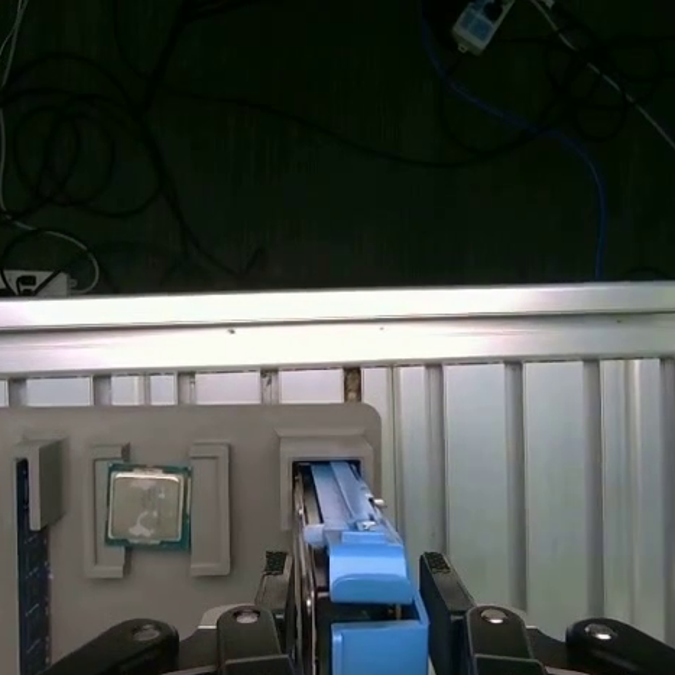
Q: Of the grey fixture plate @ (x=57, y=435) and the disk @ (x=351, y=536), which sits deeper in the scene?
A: The grey fixture plate
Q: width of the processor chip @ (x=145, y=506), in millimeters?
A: Approximately 36 millimeters
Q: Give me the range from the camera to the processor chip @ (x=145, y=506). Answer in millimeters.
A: Approximately 253 millimeters
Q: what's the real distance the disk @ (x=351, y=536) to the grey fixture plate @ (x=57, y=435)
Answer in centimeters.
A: Approximately 18.0 centimeters
